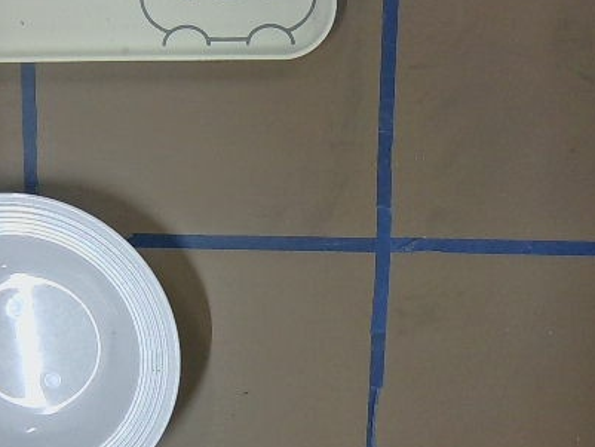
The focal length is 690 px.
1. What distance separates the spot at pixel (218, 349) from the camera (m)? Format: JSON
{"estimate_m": 0.490}
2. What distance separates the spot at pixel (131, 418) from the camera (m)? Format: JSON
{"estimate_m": 0.472}
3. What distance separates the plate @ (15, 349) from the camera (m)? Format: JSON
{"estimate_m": 0.486}
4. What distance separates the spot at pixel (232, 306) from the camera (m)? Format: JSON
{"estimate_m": 0.486}
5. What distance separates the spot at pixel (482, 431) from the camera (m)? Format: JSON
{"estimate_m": 0.496}
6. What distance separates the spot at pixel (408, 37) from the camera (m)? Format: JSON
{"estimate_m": 0.462}
